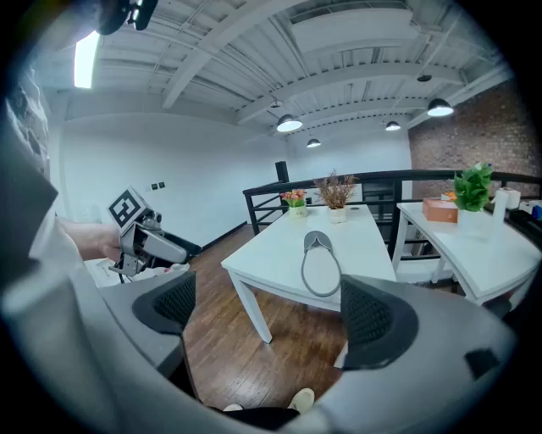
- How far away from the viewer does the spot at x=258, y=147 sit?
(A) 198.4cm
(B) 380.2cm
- B
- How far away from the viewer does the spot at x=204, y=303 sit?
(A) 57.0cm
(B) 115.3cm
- B
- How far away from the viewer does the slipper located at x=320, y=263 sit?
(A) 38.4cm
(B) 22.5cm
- A
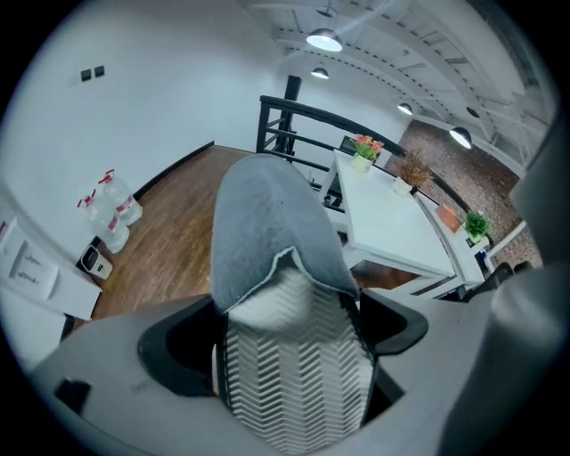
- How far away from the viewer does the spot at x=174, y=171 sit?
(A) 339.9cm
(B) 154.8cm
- B
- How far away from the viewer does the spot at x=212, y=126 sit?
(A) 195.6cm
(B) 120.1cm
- A
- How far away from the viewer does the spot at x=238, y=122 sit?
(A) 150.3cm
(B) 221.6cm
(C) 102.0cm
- B
